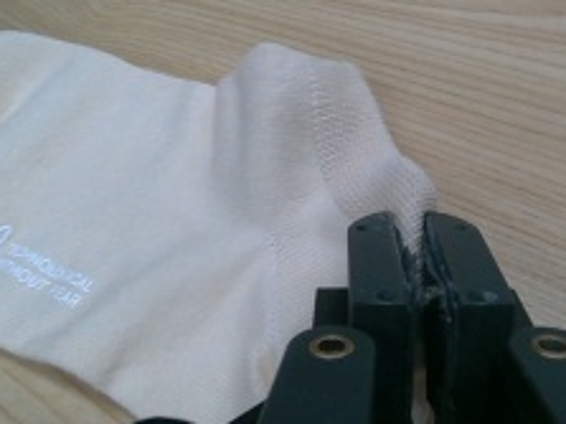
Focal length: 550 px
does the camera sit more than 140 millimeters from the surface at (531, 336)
no

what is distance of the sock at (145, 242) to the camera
114 millimeters

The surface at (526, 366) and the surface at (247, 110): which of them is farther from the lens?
the surface at (247, 110)

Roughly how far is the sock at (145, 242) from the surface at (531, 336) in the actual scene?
75 millimeters

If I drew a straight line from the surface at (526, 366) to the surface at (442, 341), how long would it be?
14 millimeters

